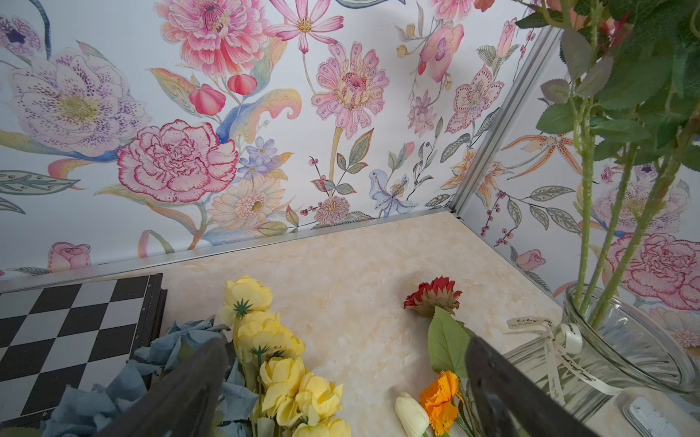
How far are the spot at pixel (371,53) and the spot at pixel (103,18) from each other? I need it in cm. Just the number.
34.5

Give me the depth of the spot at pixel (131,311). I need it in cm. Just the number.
30.9

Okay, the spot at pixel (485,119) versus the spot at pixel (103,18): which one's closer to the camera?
spot at pixel (103,18)

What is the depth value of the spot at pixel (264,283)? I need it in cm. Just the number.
42.4

